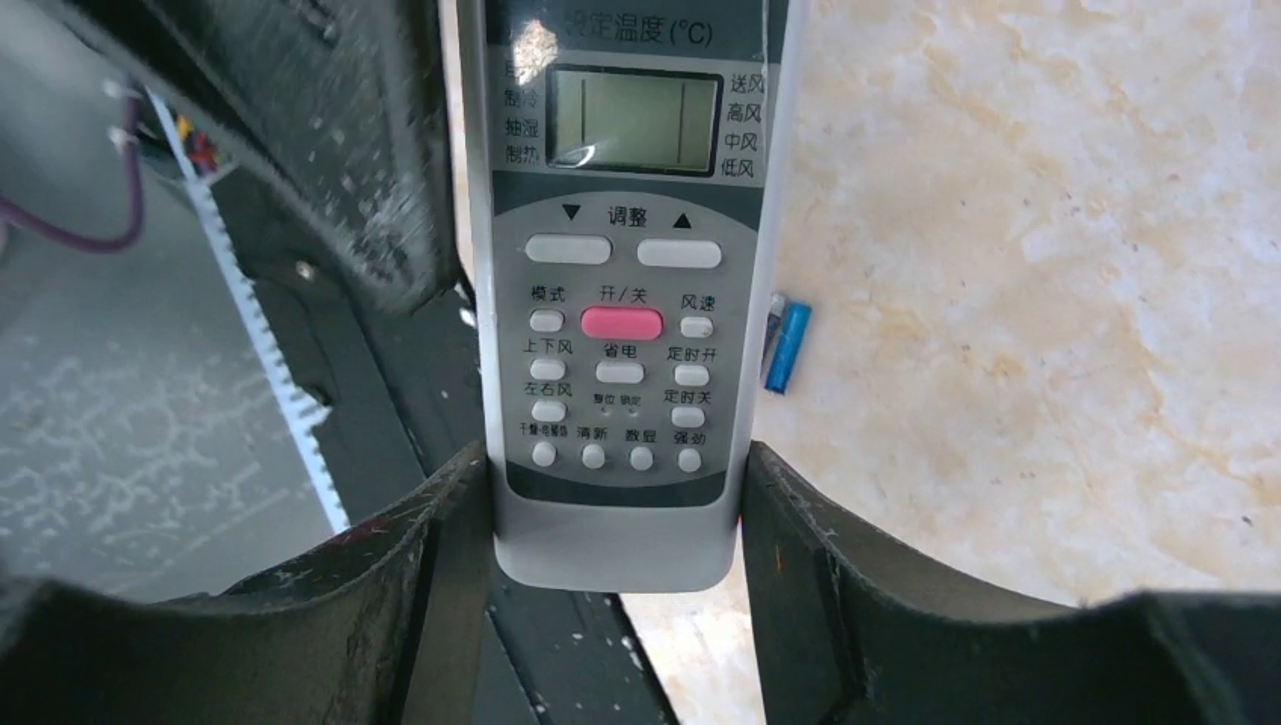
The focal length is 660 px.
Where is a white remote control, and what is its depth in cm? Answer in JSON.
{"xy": [629, 94], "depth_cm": 10.1}
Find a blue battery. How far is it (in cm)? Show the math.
Pixel: (798, 310)
Opposite edges: (774, 391), (801, 304)
Size in the image = sqrt((801 - 774)**2 + (391 - 304)**2) = 91 px
Actual size ~ 4.1 cm
Depth = focal length * actual size / size in the image = 660 * 4.1 / 91 = 29.7 cm
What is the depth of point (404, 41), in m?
0.074
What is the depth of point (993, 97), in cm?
28.7
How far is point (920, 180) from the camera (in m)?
0.294
